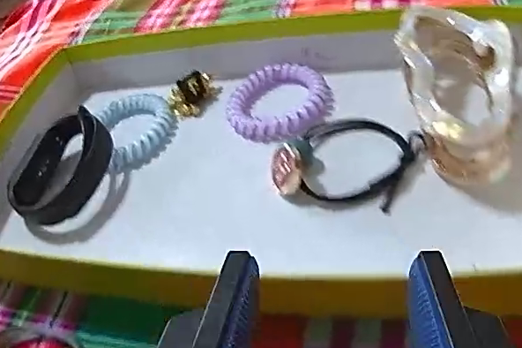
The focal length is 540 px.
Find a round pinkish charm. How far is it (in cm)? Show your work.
Position in the image: (287, 170)
Edges: (287, 143), (287, 197)
Size in pixels = 197 − 143 = 54 px
Real size ≈ 2.3 cm
Depth = focal length × real size ÷ size in pixels = 540 × 2.3 ÷ 54 = 23.0 cm
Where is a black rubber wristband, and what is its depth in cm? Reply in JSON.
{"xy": [41, 158], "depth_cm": 25.1}
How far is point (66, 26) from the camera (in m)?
0.385
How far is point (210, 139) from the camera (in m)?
0.261
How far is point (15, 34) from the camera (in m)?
0.409
